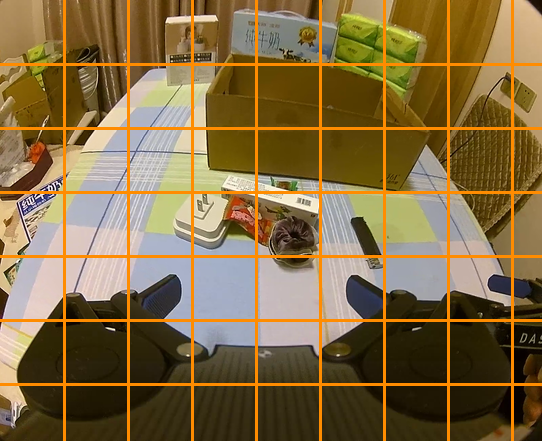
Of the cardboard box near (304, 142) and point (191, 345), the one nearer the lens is point (191, 345).
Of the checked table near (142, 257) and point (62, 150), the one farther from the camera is point (62, 150).
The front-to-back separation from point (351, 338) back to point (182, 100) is 47.6 centimeters.
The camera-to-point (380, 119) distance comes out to 30.9 centimeters.
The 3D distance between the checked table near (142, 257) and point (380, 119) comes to 36.1 centimeters.
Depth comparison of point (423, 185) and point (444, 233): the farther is point (423, 185).
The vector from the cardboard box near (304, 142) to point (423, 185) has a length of 28.9 centimeters.
